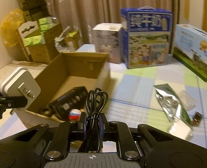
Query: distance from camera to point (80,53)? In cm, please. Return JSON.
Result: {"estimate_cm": 53.1}
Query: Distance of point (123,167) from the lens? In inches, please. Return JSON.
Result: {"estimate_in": 1.9}
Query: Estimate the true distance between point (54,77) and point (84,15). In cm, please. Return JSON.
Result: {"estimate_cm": 144.2}
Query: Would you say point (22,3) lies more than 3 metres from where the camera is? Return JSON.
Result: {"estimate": false}
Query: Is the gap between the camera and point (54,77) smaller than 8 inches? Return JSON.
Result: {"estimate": false}
